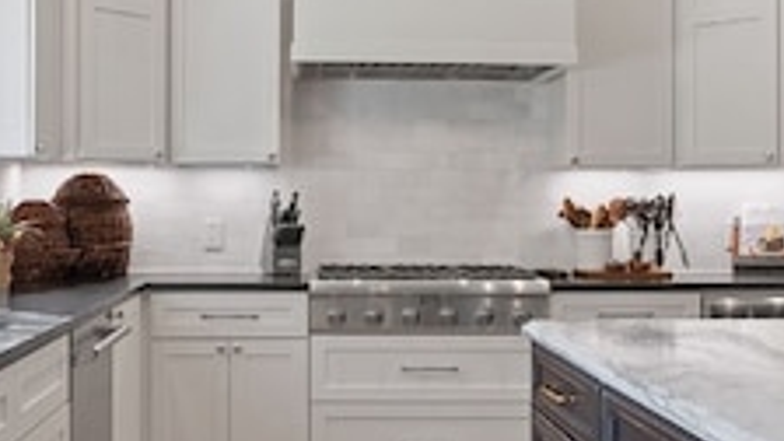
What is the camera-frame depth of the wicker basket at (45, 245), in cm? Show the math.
Opposite edges: (41, 199), (41, 290)
Real size across the view ≈ 32.9 cm
Size in the image = 290 − 199 = 91 px
Focal length ≈ 1010 px
Depth = focal length × real size / size in the image = 1010 × 32.9 / 91 = 365.2 cm
